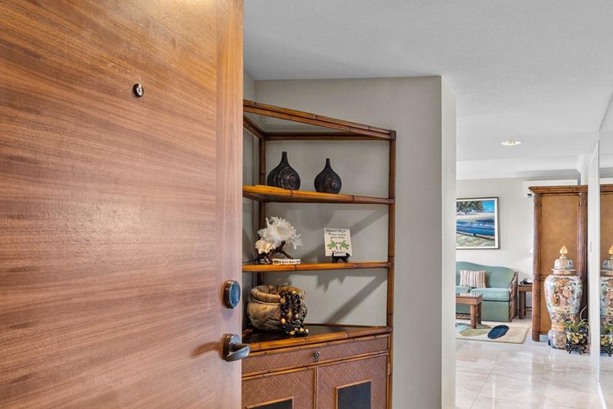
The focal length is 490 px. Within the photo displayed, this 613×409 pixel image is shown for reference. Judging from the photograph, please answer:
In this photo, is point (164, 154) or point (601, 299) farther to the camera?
point (601, 299)

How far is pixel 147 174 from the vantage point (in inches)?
39.6

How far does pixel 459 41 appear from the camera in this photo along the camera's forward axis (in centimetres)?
239

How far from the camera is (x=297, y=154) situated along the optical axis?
2974 millimetres

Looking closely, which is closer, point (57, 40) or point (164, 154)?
point (57, 40)

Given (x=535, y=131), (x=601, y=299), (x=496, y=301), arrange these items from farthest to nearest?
(x=496, y=301) > (x=535, y=131) > (x=601, y=299)

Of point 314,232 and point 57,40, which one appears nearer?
point 57,40

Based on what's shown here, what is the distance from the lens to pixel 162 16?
42.9 inches

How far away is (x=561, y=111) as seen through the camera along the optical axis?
3.54 meters

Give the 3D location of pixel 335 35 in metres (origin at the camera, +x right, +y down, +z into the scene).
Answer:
(0.15, -0.79, 2.40)

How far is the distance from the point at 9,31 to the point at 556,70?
2723 millimetres

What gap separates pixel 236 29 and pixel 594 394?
13.4ft

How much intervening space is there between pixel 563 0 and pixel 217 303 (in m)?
1.78

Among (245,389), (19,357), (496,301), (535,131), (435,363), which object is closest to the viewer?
(19,357)

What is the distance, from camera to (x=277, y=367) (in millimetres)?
2242

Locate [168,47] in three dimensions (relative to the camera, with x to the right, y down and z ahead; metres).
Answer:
(-0.28, -0.32, 1.10)

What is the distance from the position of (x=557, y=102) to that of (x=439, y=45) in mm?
1397

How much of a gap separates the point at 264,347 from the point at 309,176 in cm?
113

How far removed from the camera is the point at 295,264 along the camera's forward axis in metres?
2.46

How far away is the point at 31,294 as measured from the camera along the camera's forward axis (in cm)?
76

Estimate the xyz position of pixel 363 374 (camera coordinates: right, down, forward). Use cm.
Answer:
(31, 92, 253)

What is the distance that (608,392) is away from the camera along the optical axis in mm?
3085

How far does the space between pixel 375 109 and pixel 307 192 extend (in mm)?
711
